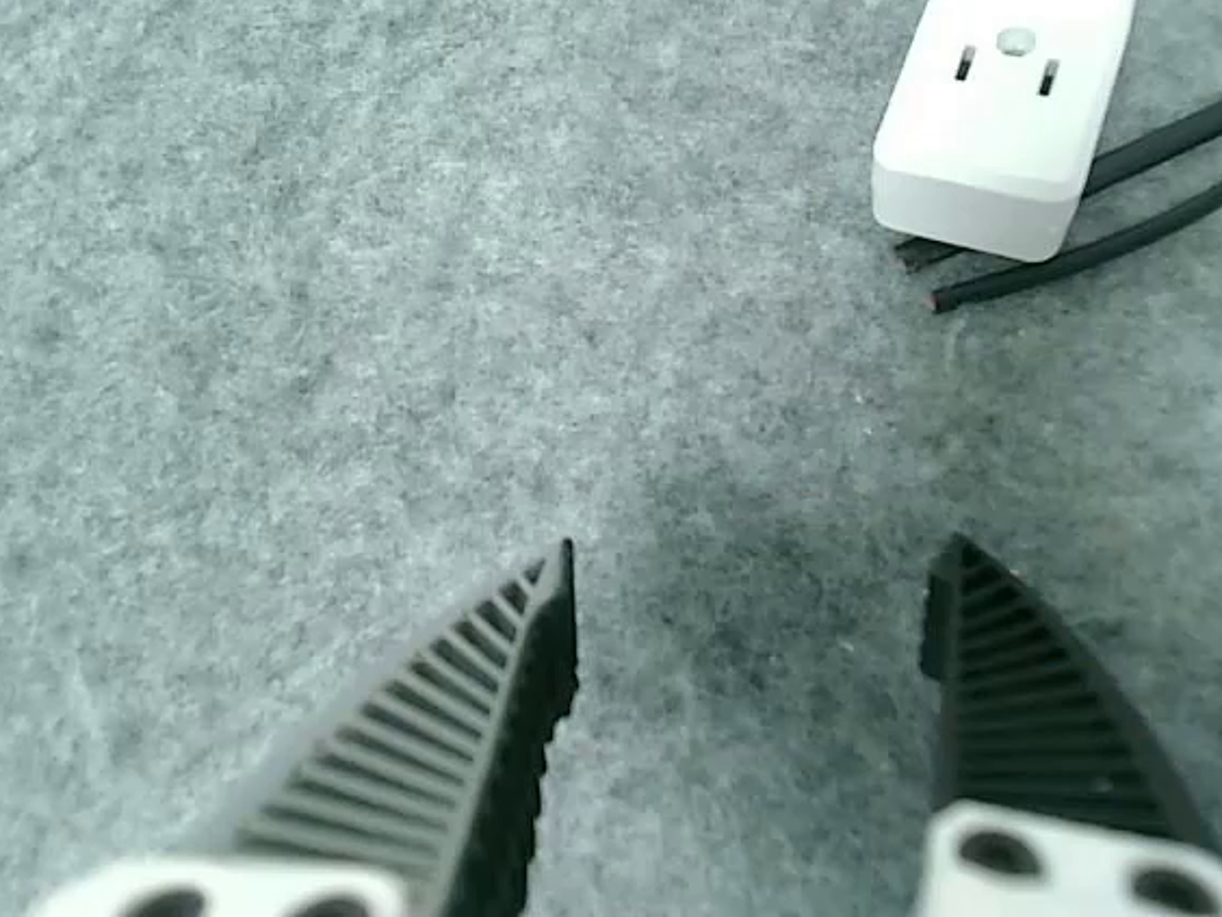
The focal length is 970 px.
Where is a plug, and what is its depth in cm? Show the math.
Position in the image: (991, 126)
Endpoints: (911, 45), (1105, 105)
Span in pixels = √((1105 − 911)² + (105 − 45)²) = 203 px
True span ≈ 2.9 cm
Distance from the camera = focal length × true span / span in pixels = 970 × 2.9 / 203 = 13.9 cm
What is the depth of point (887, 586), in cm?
14.6
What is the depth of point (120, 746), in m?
0.157
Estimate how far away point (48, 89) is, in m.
0.197
